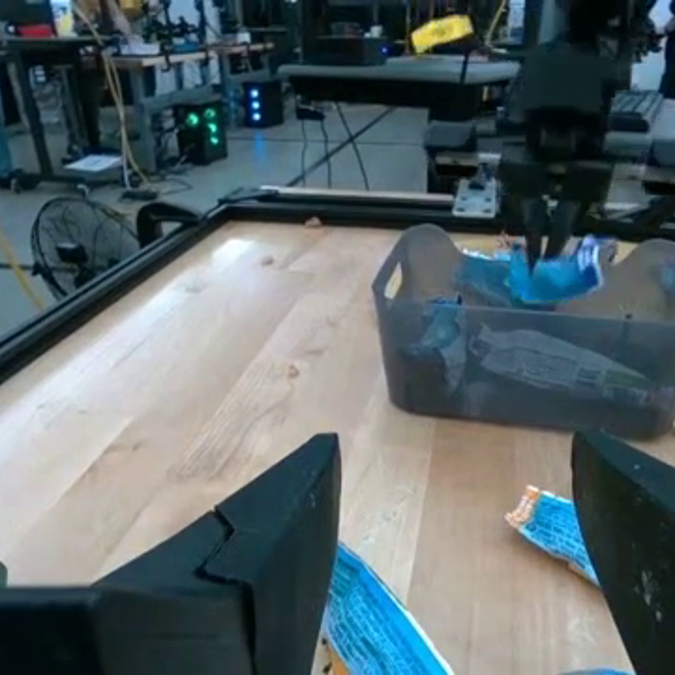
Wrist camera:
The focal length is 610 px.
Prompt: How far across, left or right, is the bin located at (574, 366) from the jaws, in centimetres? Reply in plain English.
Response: To be in line with the bin located at (574, 366), the fingertips should slide 9.2 centimetres right.

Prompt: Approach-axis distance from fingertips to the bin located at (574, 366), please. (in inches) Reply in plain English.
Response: Looking down the gripper's axis, the fingertips are behind the bin located at (574, 366) by 8.9 inches.

